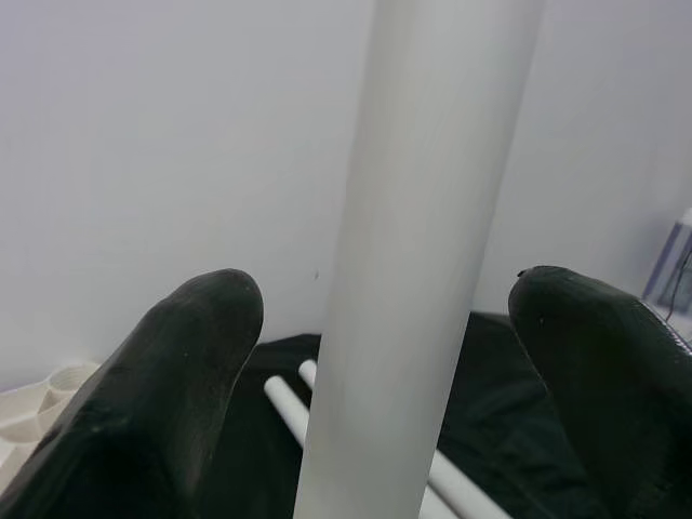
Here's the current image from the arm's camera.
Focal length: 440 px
Question: How far apart, point to point, are the point at column 3, row 295 and the upright white plastic table leg at column 422, row 249?
1. 2.17 m 2. 0.46 m 3. 4.71 m 4. 1.00 m
Answer: 2.

Question: From where this photo was taken, how far away is the upright white plastic table leg at column 422, row 249?
1. 0.09 m 2. 0.05 m
Answer: 1.

Question: Distance, the point at column 646, row 178 to the point at column 302, row 28?
1. 0.75 m 2. 0.41 m
Answer: 1.

Question: Which is more close to camera, the point at column 646, row 178 or the point at column 416, row 210?
1. the point at column 646, row 178 2. the point at column 416, row 210
Answer: 2.

Question: What's the camera's distance to the point at column 16, row 241?
1. 0.28 m 2. 0.57 m 3. 0.40 m
Answer: 3.

Question: Work out whether the point at column 302, row 28 or the point at column 638, row 310 is the more distant one.
1. the point at column 302, row 28 2. the point at column 638, row 310
Answer: 1.

Question: So is the point at column 3, row 295 further from the camera than 0.2 m, would you say?
1. Yes 2. No
Answer: 1.

Question: Checking: how far is the point at column 159, row 200 from my camera right now?
1. 0.94 m 2. 0.45 m
Answer: 2.

